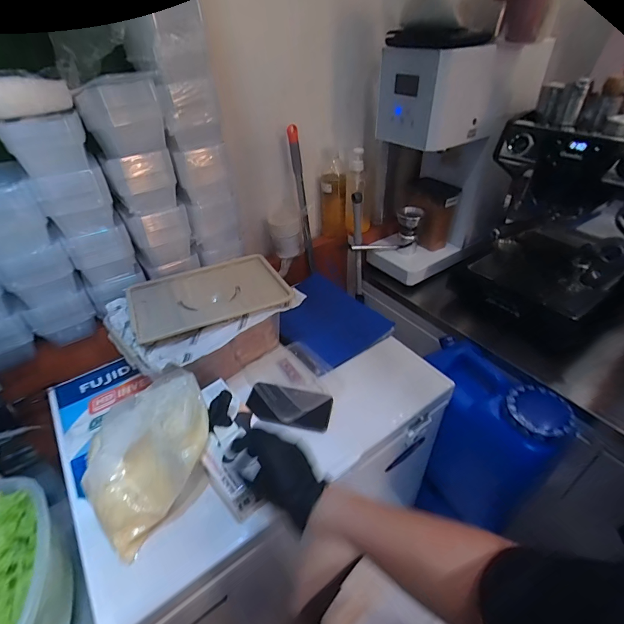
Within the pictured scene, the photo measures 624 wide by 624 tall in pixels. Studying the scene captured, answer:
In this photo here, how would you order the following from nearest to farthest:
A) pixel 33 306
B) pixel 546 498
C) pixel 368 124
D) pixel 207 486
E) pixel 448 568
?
pixel 448 568 → pixel 207 486 → pixel 33 306 → pixel 546 498 → pixel 368 124

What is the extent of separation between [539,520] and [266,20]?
1.392m

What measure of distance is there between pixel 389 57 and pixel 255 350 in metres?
0.742

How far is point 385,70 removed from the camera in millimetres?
864

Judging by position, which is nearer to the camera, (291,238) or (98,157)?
(98,157)

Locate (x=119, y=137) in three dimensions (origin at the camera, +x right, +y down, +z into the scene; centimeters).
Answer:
(-35.0, -31.7, 66.2)

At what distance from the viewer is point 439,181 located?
1.115 meters

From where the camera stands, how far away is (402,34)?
81.0cm

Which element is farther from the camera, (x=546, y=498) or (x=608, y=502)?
(x=546, y=498)

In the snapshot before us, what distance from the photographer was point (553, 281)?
0.901m

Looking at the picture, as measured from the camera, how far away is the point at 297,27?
2.870ft

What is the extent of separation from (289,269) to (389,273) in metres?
0.311

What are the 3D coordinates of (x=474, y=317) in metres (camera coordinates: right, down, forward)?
(0.462, 0.015, 1.032)

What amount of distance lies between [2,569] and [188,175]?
70.8 centimetres

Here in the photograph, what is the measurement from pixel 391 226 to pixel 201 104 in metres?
0.722

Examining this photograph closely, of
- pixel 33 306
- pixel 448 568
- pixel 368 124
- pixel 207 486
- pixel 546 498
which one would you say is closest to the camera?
pixel 448 568

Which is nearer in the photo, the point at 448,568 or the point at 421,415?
the point at 448,568

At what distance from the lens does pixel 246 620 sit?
1.037 m

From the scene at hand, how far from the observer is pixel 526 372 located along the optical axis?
82.8 centimetres

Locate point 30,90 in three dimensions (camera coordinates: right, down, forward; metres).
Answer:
(-0.493, -0.388, 0.636)

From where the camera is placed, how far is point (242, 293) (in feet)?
2.493

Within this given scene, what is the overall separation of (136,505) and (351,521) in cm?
34.6

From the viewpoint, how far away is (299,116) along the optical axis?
3.224 ft
